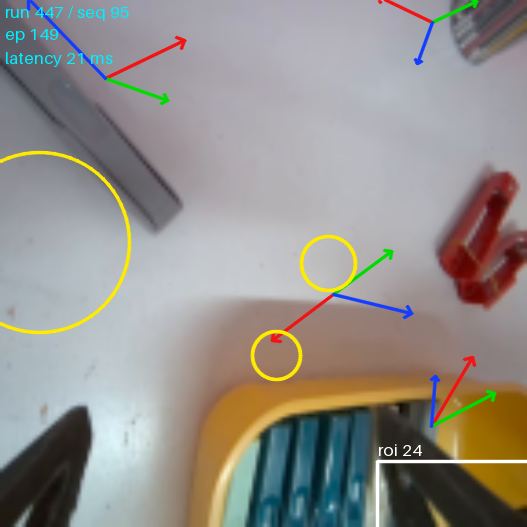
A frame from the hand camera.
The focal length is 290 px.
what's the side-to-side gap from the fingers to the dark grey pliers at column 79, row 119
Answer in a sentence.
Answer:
The TCP must translate sideways to align with the dark grey pliers at column 79, row 119, by 8.3 cm left.
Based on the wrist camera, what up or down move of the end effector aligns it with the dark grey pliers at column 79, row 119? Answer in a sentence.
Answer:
In the end effector frame, the vertical misalignment between the approach axis and the dark grey pliers at column 79, row 119 is 7.9 cm up.
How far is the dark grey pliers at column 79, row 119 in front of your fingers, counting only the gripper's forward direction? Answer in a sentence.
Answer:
Looking down the gripper's axis, the fingertips are behind the dark grey pliers at column 79, row 119 by 11.6 cm.
